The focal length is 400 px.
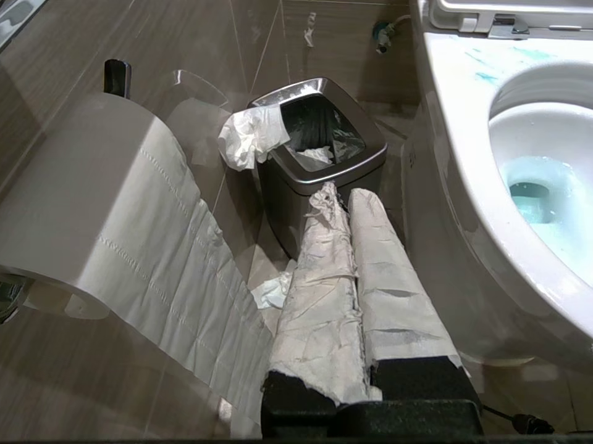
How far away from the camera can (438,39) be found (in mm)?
568

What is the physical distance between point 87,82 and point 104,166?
134 millimetres

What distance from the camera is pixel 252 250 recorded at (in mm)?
842

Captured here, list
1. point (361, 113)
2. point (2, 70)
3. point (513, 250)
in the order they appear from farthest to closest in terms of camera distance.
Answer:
point (361, 113), point (513, 250), point (2, 70)

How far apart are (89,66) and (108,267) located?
18.1 cm

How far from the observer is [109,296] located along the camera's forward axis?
0.626ft

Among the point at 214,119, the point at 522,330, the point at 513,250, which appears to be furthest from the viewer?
the point at 214,119

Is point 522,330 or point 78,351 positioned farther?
point 522,330

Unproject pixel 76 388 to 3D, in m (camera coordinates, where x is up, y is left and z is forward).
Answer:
(-0.132, 0.175, 0.322)

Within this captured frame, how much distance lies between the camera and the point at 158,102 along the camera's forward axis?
39.7 cm

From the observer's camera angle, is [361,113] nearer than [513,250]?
No

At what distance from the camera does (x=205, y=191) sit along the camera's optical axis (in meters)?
0.56

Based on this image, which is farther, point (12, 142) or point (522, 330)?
point (522, 330)

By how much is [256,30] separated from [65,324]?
0.62 meters

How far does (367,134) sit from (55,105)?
46.6cm

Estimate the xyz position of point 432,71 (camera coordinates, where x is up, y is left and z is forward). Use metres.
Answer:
(0.202, -0.181, 0.536)

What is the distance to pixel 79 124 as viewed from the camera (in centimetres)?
20.5

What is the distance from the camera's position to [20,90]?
24.2 cm

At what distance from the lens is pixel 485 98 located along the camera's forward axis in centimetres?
49.9

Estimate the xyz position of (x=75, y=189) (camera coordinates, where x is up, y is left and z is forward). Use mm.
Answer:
(15, 102, 187)

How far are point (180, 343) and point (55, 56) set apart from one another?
20.4cm

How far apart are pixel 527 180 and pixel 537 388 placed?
363mm

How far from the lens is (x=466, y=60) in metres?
0.54
